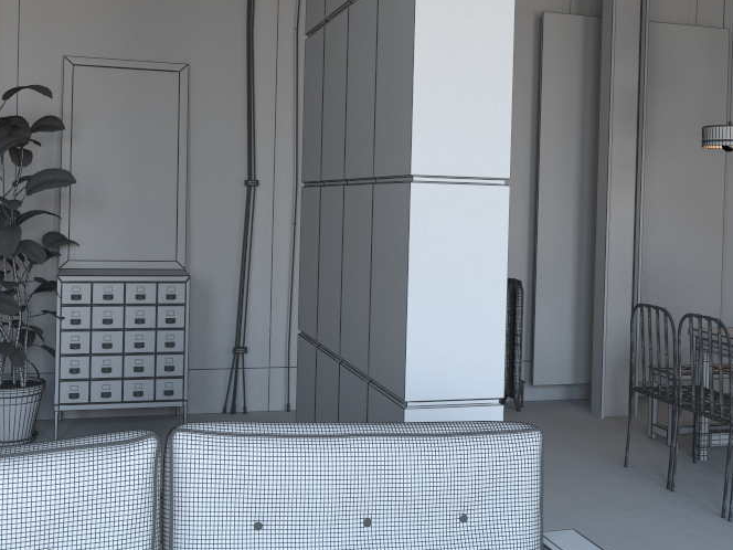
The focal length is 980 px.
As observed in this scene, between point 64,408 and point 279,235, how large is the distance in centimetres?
189

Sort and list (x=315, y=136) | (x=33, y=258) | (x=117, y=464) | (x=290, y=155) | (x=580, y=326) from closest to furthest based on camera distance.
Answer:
(x=117, y=464) < (x=315, y=136) < (x=33, y=258) < (x=290, y=155) < (x=580, y=326)

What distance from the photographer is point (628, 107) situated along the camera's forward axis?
7.02 metres

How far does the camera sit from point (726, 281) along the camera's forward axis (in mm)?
8059

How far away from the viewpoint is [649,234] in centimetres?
765

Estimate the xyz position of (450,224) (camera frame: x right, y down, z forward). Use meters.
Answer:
(0.31, -0.18, 3.57)

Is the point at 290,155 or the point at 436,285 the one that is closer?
the point at 436,285

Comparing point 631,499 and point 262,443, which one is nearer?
point 262,443

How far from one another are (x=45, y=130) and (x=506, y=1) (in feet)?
12.0

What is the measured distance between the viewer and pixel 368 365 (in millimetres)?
4065

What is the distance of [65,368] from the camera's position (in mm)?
6120

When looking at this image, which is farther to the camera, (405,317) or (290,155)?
(290,155)

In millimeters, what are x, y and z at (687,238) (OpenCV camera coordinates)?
(2572, -295, 7743)

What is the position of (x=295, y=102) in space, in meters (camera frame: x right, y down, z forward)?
(-0.51, -1.24, 7.02)

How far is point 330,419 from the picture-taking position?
4725 mm

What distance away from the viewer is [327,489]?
8.24 ft

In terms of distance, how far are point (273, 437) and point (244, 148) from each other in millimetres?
4673

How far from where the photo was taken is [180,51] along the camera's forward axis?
6.79 metres

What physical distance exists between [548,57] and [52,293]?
396cm

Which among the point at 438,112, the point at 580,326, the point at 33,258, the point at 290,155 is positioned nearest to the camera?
the point at 438,112

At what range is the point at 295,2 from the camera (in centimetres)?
696

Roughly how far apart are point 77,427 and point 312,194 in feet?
8.31

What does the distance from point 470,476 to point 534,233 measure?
16.9 feet
